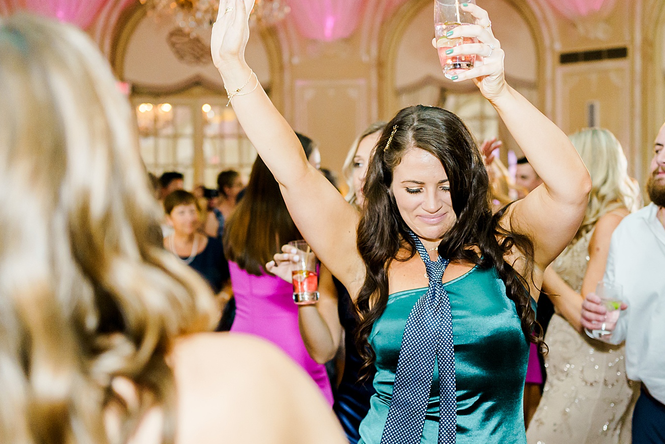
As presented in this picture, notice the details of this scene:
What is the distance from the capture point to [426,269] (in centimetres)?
197

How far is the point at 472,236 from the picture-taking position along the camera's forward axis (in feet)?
6.51

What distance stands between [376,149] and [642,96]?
327 inches

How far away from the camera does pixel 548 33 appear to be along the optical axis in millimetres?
10171

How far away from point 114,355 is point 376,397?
4.25ft

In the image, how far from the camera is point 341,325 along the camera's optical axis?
2809 millimetres

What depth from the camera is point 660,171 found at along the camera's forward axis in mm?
2657

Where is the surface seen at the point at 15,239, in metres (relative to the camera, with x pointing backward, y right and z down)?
(-0.71, -0.27, 0.02)

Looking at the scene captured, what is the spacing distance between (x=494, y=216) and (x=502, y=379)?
0.41 metres

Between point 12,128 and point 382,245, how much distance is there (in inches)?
54.2

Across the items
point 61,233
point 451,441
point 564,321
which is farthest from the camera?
point 564,321

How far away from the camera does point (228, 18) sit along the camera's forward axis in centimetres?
172

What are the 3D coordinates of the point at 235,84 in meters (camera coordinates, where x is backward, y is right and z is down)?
(-1.73, -0.20, -0.29)

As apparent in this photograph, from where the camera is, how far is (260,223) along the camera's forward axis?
123 inches

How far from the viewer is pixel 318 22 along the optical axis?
11.2 m

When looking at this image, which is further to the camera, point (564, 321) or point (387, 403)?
point (564, 321)

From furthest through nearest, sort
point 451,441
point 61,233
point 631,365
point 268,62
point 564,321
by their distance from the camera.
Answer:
point 268,62, point 564,321, point 631,365, point 451,441, point 61,233

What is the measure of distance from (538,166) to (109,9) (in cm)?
1041

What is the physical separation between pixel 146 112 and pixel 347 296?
9.49 meters

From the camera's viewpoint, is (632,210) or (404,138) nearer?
(404,138)

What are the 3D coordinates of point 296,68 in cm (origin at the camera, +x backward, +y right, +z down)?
(-1132, -48, -211)

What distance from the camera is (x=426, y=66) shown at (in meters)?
11.0

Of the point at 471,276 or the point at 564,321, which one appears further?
the point at 564,321
